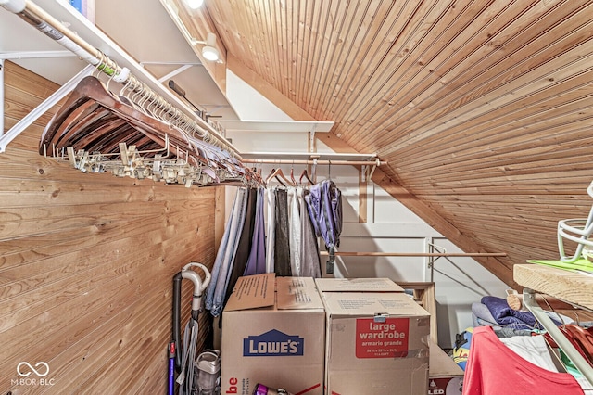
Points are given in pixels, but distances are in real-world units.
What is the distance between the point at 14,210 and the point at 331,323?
3.86 ft

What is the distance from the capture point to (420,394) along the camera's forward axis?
1252mm

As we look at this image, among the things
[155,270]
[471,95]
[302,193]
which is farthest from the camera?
[302,193]

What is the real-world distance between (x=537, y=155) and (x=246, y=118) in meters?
2.11

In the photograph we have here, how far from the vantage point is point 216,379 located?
1349mm

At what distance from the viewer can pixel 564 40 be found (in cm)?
66

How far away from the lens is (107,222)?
2.88 feet

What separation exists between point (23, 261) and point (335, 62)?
56.5 inches

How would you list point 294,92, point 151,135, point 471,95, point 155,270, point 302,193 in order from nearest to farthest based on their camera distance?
1. point 151,135
2. point 471,95
3. point 155,270
4. point 302,193
5. point 294,92

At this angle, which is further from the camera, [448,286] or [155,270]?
[448,286]

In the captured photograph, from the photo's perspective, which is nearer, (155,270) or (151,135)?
(151,135)

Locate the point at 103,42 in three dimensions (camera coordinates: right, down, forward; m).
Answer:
(-0.39, -0.31, 0.53)

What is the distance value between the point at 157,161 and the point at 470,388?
969 mm

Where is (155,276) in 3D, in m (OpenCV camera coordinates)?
(-0.65, 0.37, 1.21)

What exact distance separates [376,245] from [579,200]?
58.8 inches

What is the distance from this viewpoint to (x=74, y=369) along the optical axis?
0.76 meters

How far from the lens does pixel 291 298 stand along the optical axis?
1407 mm

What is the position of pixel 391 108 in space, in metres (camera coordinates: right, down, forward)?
(0.52, -0.49, 1.44)

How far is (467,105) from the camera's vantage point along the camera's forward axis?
3.50 ft

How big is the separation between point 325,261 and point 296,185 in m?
0.77

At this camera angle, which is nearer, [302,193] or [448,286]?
[302,193]

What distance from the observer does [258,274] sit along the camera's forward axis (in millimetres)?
1713

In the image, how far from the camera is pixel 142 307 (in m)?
1.10
